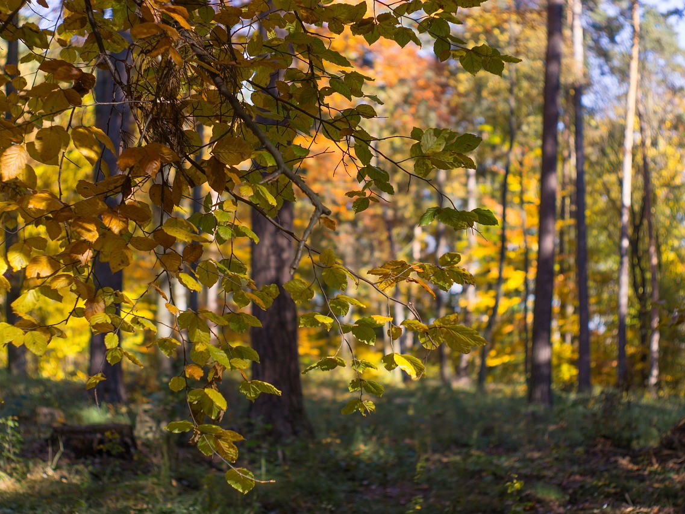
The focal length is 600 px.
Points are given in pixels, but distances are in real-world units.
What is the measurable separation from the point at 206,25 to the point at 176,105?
11.9 inches

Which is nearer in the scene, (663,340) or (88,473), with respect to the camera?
(88,473)

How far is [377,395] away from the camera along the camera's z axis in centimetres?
174

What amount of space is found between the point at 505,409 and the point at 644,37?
11444 mm

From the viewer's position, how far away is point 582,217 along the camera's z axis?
1464cm

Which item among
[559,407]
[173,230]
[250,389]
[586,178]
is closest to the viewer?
[173,230]

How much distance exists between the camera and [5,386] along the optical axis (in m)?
8.36

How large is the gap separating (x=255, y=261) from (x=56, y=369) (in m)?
14.9

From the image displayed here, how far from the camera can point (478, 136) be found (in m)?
1.65

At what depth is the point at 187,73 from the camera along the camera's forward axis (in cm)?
197

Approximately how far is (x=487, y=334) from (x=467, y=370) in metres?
6.78

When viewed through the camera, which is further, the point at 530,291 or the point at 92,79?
the point at 530,291

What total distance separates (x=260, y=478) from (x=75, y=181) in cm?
873

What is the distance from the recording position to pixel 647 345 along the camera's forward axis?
16013 mm

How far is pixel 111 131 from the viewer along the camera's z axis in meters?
7.92

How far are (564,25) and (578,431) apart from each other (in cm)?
1226

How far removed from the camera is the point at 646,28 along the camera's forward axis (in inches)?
696

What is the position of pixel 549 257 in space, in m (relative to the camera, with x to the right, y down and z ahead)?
(3.85, 0.01, 11.34)

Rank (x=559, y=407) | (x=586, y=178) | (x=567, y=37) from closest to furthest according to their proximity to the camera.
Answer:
(x=559, y=407), (x=567, y=37), (x=586, y=178)

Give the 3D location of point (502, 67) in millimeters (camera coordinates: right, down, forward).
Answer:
(490, -580, 1862)

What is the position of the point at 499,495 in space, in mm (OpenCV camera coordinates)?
(1348, 2055, 5246)

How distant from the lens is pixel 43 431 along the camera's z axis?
20.0ft

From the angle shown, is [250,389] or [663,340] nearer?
[250,389]
